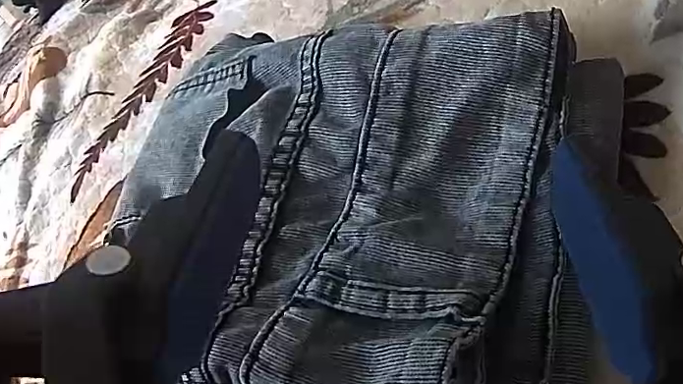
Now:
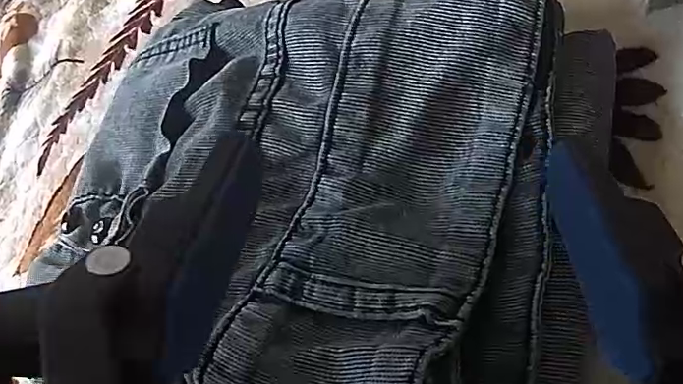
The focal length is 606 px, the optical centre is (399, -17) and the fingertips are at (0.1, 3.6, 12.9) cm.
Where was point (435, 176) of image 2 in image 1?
[460, 192]
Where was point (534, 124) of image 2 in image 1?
[549, 143]
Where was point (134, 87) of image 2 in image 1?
[174, 117]
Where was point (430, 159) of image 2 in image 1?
[455, 177]
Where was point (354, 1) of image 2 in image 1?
[383, 35]
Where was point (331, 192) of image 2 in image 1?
[365, 207]
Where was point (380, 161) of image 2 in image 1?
[409, 179]
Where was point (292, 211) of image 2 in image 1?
[328, 226]
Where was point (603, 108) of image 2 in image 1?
[613, 129]
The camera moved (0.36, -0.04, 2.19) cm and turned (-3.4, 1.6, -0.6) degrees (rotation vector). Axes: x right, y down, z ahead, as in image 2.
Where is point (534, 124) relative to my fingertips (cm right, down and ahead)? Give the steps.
In image 1: (549, 143)
Lens distortion: too large to triangulate
Estimated depth ≈ 19.0 cm
Right of the camera ≈ 4.4 cm
Down from the camera ≈ 4.6 cm
From the fingertips = (right, down, depth) - fingertips = (4.4, 4.6, 19.0) - (0.1, 3.6, 12.9) = (4.3, 1.0, 6.1) cm
Would closing now pinch that exact spot? no
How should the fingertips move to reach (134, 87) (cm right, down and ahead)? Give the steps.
In image 1: (174, 117)
Lens distortion: too large to triangulate
Estimated depth ≈ 27.2 cm
Right of the camera ≈ -12.9 cm
Down from the camera ≈ 5.1 cm
From the fingertips = (right, down, depth) - fingertips = (-12.9, 5.1, 27.2) - (0.1, 3.6, 12.9) = (-13.0, 1.5, 14.3) cm
Would closing now pinch that exact spot? no
